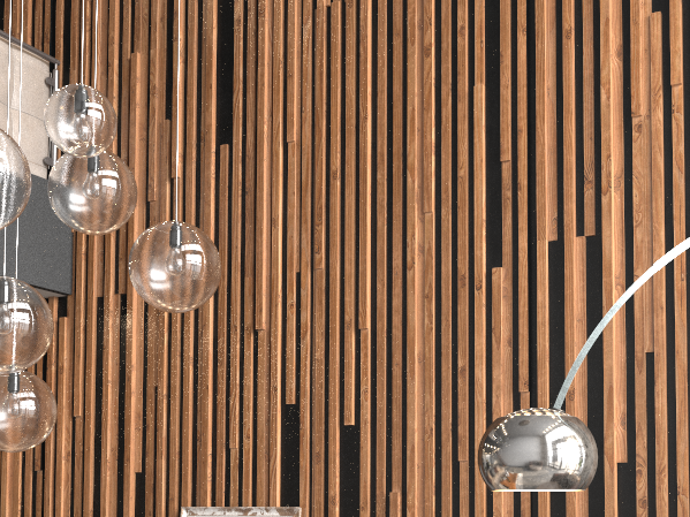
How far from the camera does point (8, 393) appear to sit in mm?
2821

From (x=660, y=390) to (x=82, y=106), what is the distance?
261 centimetres

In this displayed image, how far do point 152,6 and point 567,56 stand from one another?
246 centimetres

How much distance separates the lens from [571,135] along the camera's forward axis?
4488 mm

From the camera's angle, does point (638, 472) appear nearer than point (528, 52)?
Yes

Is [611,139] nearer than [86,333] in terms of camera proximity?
Yes

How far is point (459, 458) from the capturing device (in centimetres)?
443

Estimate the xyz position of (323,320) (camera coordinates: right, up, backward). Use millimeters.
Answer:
(-107, -302, -4955)

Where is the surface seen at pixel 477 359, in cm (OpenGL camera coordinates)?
(59, -45, -448)

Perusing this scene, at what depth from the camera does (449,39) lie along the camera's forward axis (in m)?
4.93

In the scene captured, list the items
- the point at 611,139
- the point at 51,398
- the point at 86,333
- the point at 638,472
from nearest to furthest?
1. the point at 51,398
2. the point at 638,472
3. the point at 611,139
4. the point at 86,333

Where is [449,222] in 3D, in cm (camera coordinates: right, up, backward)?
(48, 16, -472)

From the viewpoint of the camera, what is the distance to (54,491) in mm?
5642

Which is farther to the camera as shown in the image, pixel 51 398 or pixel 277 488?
pixel 277 488

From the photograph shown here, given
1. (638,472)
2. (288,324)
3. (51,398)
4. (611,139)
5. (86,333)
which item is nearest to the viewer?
(51,398)

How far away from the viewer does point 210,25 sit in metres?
5.68

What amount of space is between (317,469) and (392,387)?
1.81ft

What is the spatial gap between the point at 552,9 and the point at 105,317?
9.21 ft

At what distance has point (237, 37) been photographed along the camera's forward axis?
5.58 meters

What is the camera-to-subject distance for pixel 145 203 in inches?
225

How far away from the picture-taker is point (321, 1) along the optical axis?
5.34 meters

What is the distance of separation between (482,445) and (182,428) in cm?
296

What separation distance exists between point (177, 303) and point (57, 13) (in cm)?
413
